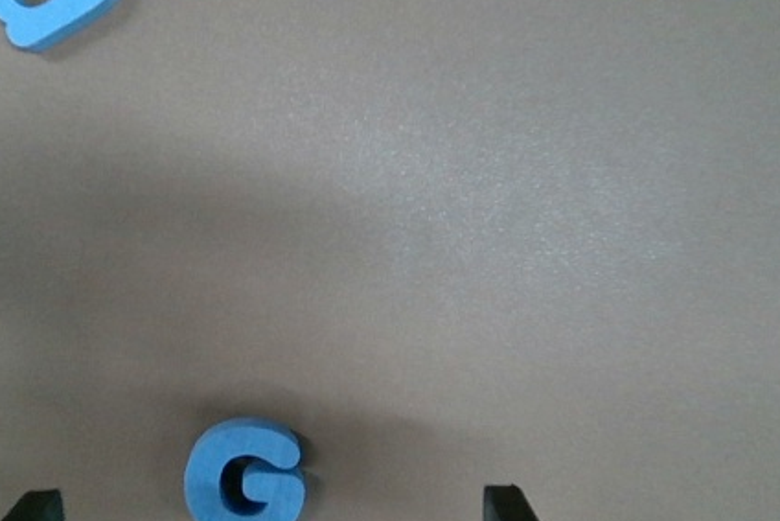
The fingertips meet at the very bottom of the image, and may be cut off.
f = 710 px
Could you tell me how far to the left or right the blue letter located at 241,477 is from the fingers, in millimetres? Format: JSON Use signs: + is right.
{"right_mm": -10}

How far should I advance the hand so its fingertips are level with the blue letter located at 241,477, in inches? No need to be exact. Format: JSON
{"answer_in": 1}

